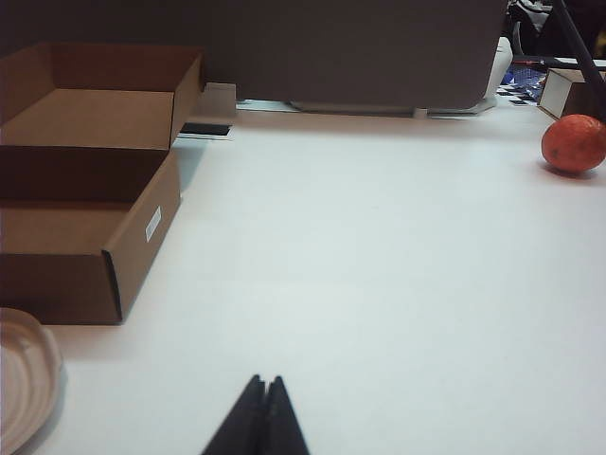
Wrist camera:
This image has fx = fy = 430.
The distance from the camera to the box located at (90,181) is 45.0 cm.
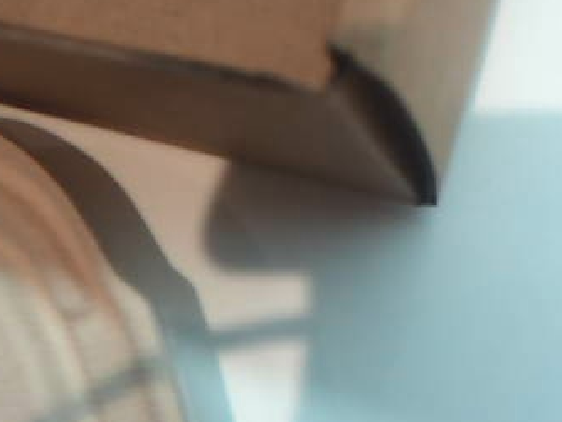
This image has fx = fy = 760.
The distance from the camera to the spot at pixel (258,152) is 10.7 cm.
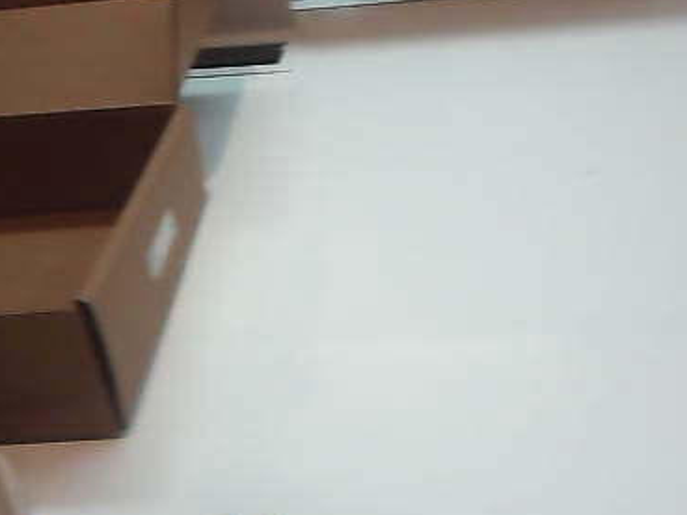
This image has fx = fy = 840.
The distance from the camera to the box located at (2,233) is 47.2 cm.
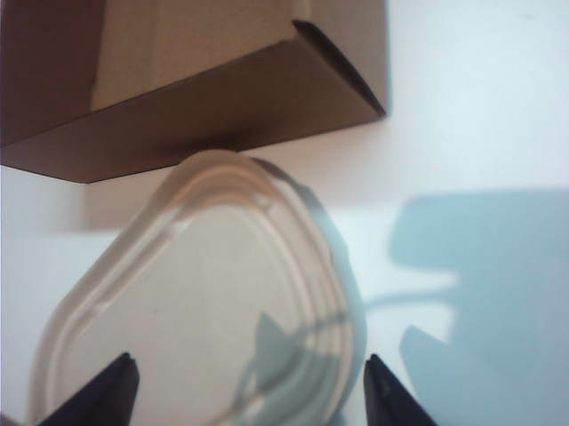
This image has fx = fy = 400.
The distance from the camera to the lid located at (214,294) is 17.9 cm.
